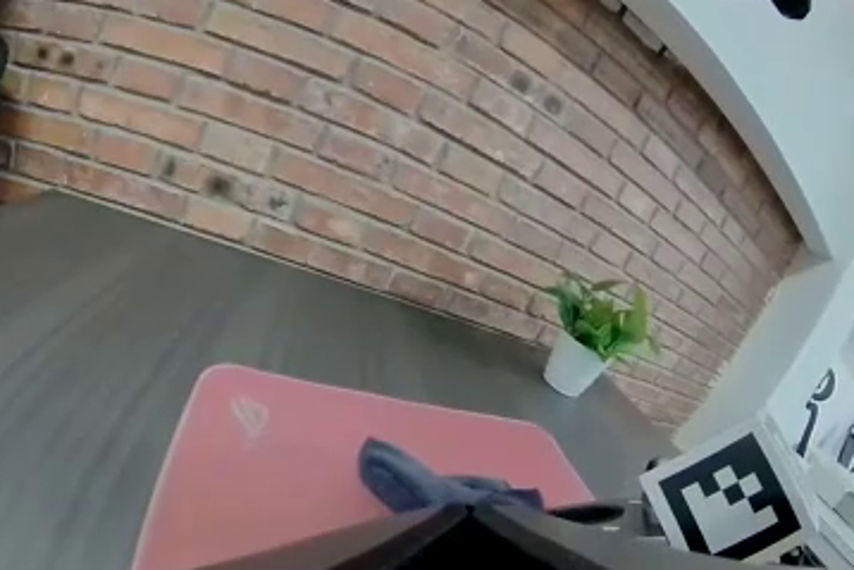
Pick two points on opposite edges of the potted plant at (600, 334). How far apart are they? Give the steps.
Actual span ~ 15.2 cm
Edges: (565, 333), (653, 336)
Span in pixels = sqrt((653 - 565)**2 + (336 - 333)**2) = 88 px
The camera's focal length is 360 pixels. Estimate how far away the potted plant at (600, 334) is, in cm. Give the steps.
Depth = focal length * actual span / span in pixels = 360 * 15.2 / 88 = 62.2 cm
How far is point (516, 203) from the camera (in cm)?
64.3
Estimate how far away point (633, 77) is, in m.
0.580
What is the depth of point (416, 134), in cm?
53.8
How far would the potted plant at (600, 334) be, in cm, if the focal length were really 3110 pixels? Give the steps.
Depth = focal length * actual span / span in pixels = 3110 * 15.2 / 88 = 537.2 cm
